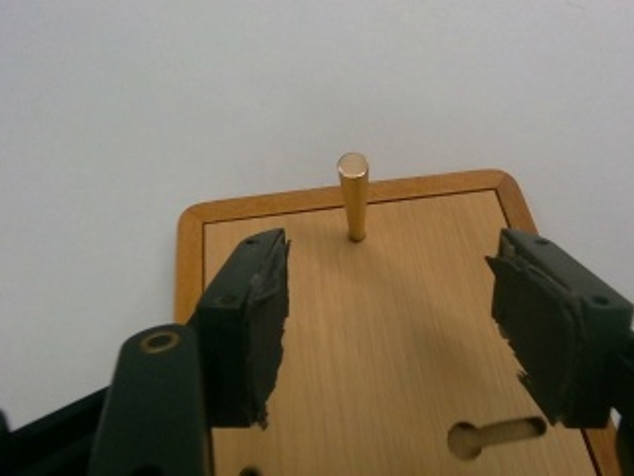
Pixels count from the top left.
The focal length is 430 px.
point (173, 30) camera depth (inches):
8.7
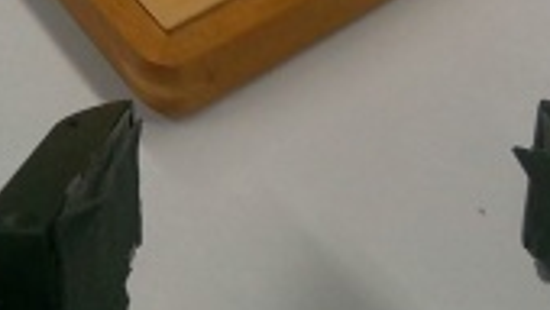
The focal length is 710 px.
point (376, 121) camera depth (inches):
6.8
